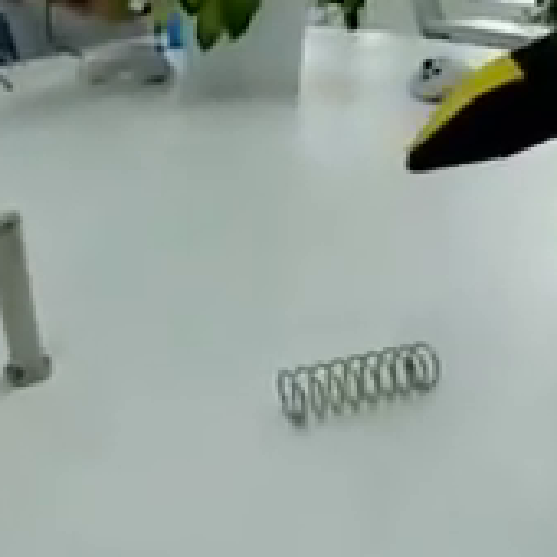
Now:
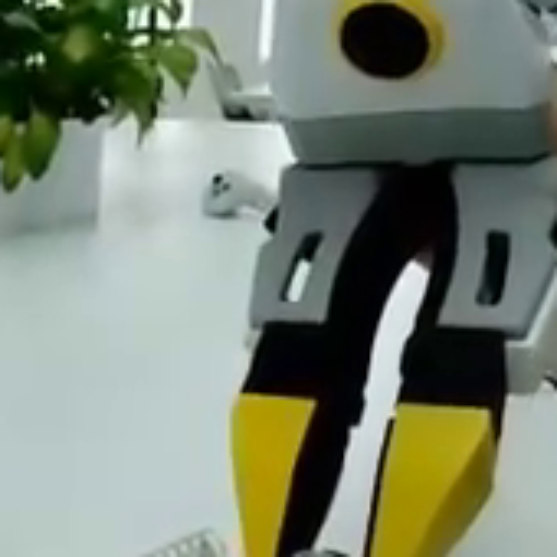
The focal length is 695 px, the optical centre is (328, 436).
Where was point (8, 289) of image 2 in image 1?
[195, 134]
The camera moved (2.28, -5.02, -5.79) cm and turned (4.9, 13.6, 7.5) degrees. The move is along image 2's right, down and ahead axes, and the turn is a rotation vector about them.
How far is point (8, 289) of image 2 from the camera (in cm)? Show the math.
In image 1: (195, 134)
Lens distortion: too large to triangulate
Estimated depth ≈ 56.2 cm
